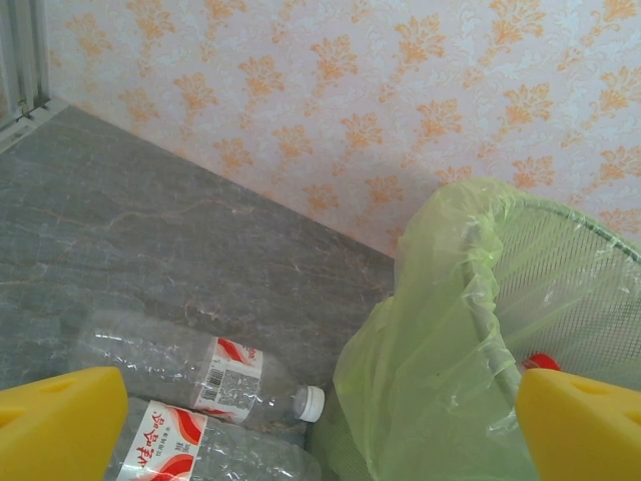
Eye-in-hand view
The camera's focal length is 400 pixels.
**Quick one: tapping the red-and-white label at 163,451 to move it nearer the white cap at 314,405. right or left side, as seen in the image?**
Left

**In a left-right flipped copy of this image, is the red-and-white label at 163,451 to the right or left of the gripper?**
Right

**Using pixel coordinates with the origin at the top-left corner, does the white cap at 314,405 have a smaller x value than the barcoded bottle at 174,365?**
No

